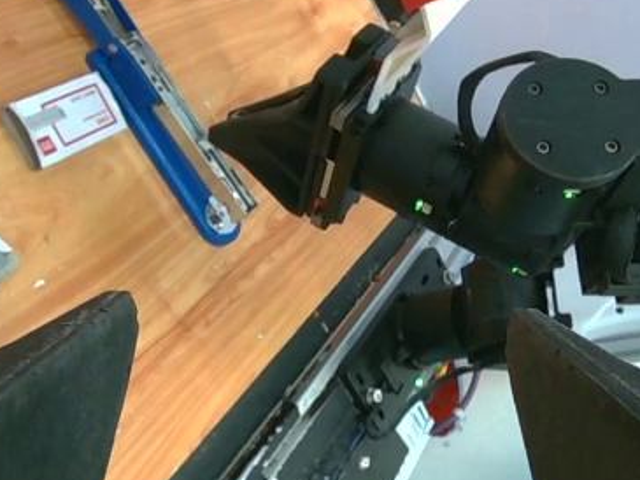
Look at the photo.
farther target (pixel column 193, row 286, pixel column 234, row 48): pixel column 234, row 48
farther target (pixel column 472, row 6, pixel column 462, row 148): pixel column 472, row 6
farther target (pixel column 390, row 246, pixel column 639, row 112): pixel column 390, row 246
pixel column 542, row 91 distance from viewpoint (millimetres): 284
